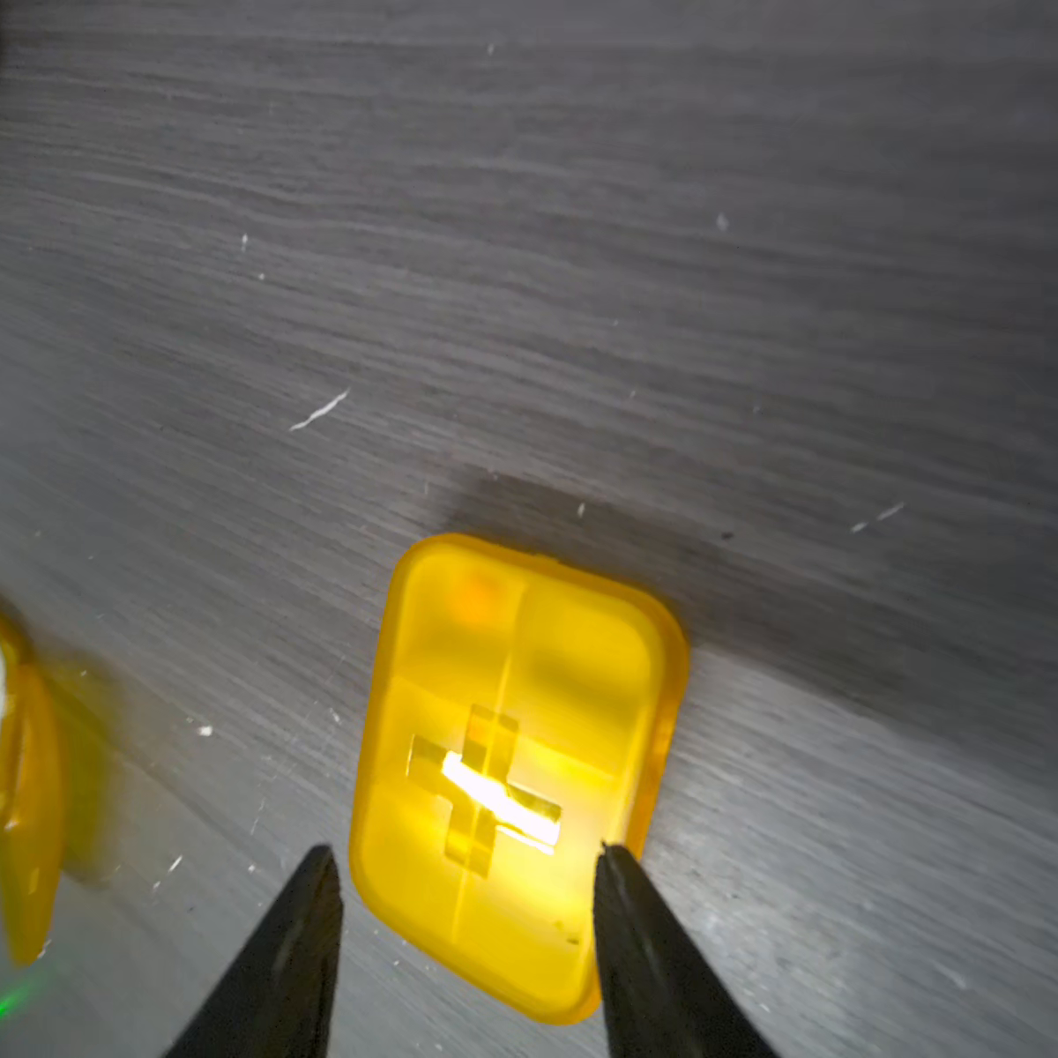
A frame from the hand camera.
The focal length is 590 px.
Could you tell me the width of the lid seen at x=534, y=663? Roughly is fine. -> 7 centimeters
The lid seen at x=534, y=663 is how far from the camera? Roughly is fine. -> 13 centimeters
